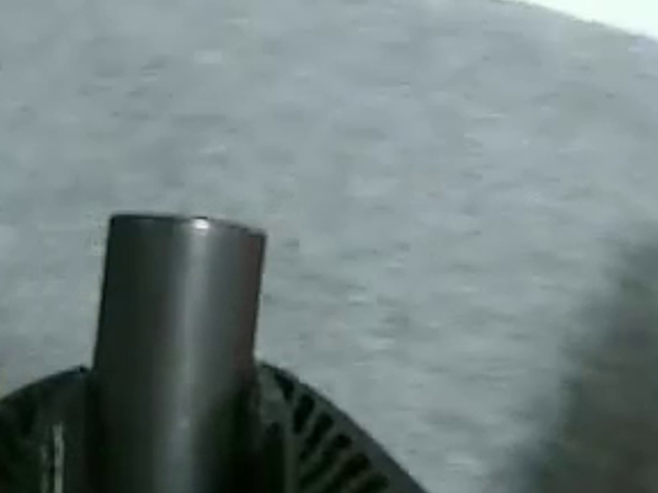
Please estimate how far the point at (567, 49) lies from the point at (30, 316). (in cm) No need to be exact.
25
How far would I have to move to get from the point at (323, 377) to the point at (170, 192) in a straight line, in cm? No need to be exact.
8
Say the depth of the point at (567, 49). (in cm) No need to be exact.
41
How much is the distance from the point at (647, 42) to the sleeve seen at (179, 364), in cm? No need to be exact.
35
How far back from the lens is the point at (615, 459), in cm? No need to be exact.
26
